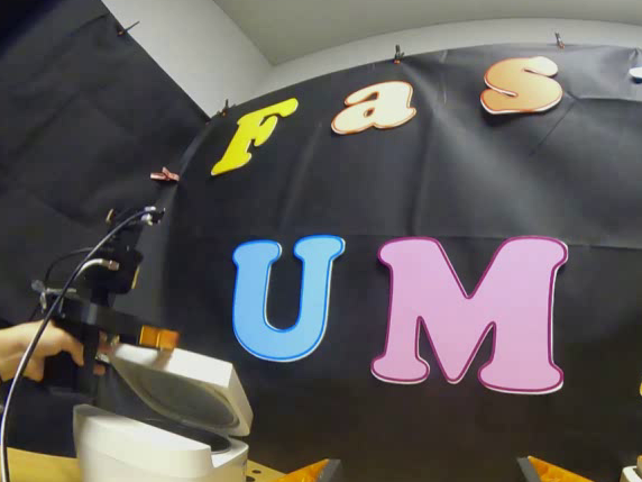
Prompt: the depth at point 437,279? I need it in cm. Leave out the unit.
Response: 62.5

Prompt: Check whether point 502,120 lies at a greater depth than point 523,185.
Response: Yes

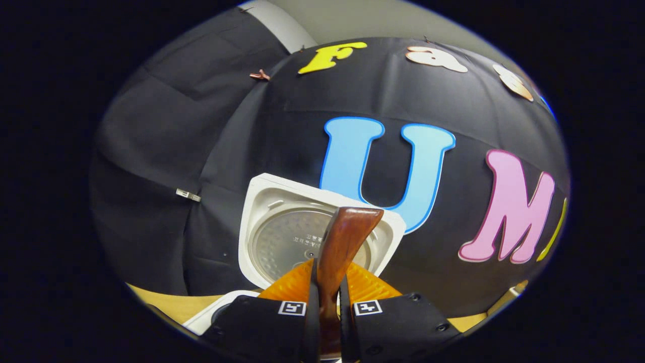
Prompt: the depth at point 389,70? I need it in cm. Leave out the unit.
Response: 35.3

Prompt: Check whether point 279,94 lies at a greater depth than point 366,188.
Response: Yes

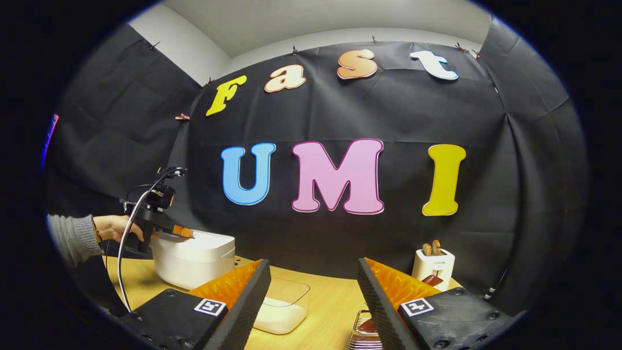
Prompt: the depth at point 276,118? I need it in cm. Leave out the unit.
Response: 82.0

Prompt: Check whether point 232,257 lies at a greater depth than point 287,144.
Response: No

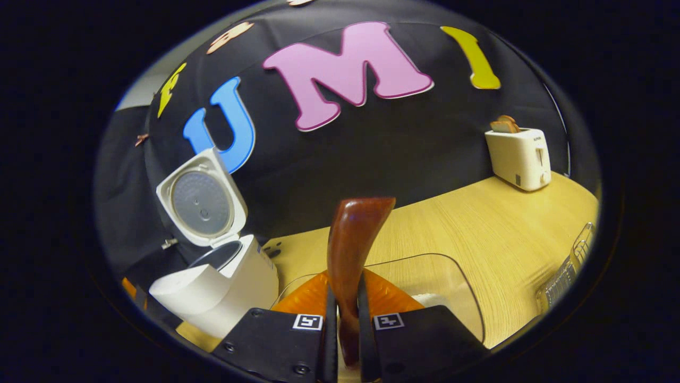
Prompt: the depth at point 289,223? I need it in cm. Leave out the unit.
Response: 58.5

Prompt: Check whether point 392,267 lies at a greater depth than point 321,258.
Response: No

